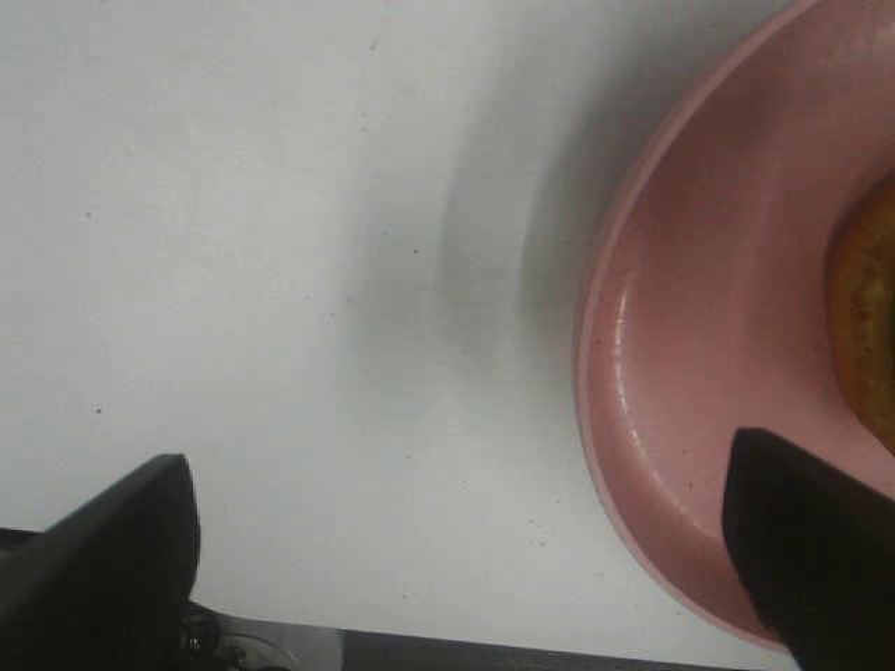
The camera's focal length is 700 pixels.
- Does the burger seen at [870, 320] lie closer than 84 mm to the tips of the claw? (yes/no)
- No
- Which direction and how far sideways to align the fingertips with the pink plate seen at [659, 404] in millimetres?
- Right: 67 mm
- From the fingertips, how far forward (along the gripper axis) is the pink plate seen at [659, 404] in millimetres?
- About 88 mm
